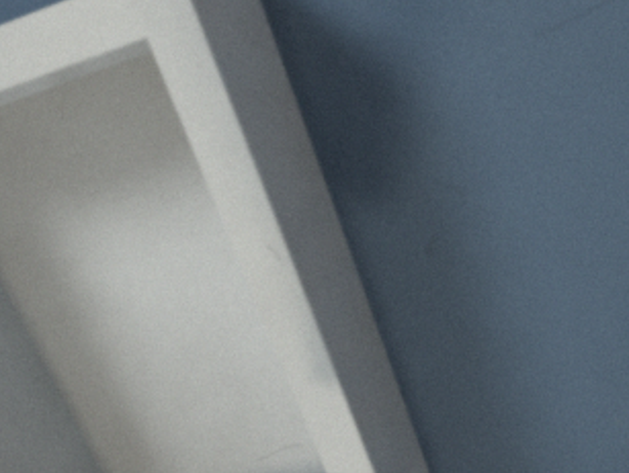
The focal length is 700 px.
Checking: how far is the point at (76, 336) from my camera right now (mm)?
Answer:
About 128 millimetres from the camera.
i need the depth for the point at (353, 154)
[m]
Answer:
Looks like 0.110 metres.
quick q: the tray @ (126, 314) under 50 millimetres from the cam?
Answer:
nope
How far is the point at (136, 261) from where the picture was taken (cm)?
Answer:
The depth is 12.0 centimetres.
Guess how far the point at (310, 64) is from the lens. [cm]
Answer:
That's 10.7 centimetres.
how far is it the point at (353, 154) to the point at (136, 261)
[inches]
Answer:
The distance is about 1.6 inches.
